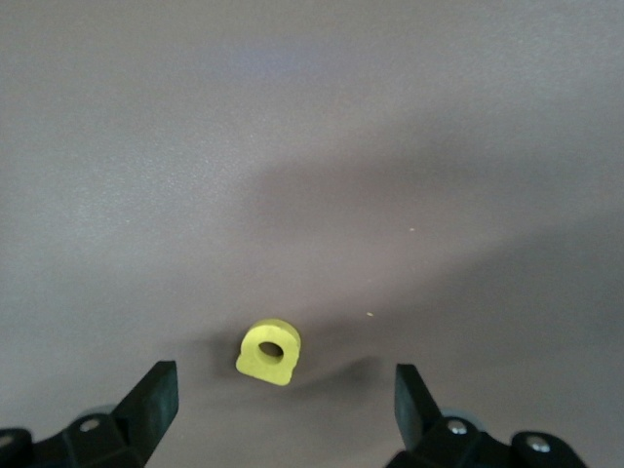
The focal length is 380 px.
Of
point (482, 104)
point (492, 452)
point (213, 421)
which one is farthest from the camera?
point (213, 421)

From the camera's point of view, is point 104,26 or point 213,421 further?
point 213,421

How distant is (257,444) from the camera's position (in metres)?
0.173

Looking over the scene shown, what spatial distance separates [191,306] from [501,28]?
16.8 centimetres

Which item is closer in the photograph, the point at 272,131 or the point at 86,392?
the point at 272,131

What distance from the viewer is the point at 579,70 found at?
0.143 metres

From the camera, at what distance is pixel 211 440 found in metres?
0.174

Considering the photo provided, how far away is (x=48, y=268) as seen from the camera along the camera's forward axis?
0.541 feet

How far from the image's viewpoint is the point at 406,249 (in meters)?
0.157

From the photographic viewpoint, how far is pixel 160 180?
0.514ft

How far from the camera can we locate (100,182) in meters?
0.158

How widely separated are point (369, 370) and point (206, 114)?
0.128 m

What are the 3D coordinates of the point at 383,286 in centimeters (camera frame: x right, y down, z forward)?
(2.9, 2.1, 15.9)

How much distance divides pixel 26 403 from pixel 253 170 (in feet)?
0.506

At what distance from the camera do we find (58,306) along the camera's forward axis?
0.168 metres

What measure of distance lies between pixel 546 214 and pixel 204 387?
0.165 metres

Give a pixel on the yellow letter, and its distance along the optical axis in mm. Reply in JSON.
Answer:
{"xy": [270, 353], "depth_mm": 164}

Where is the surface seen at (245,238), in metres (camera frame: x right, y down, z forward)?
(-0.029, 0.001, 0.159)
